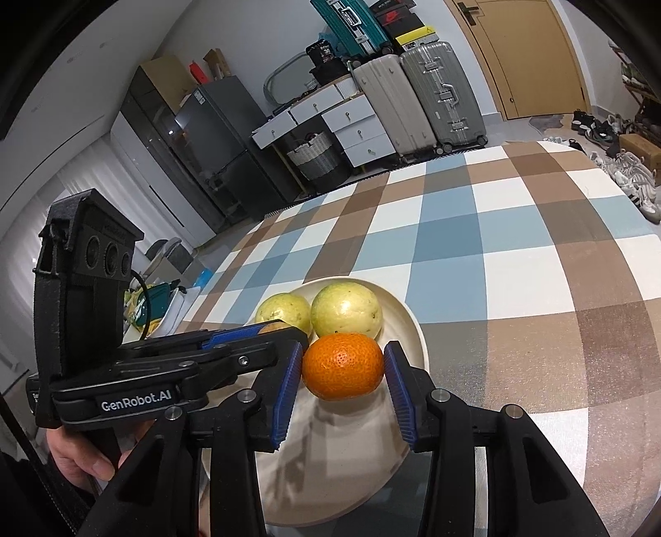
Input: Of the spot at pixel [436, 320] and the spot at pixel [206, 416], is the latter farther from the camera? Reply YES or NO.
Output: NO
Input: In the actual world, the spot at pixel [391, 317] is how far from the spot at pixel [487, 291] in centimetres? No need to be exact. Don't use digits.
Output: eight centimetres
Input: Depth reading at the spot at pixel [470, 209] in centimetres? No need to be exact. Don't use digits.
Output: twenty-four centimetres
Input: Guess how far the spot at pixel [391, 317] is from the lens. Give it in centimetres. No need to be exact. Don't use digits.
Output: seventeen centimetres
Input: Could you estimate how far the spot at pixel [487, 291] is from the camera in centimetres? No need to be exact. Don't use digits.
Output: seventeen centimetres
Input: Along the viewing direction, how far away is the spot at pixel [260, 199] in centimetres? No need to be exact. Don't use digits.
Output: two hundred forty-nine centimetres
Input: So is the spot at pixel [488, 221] further from the camera than 9 centimetres, would you say? Reply YES or NO.
Output: YES
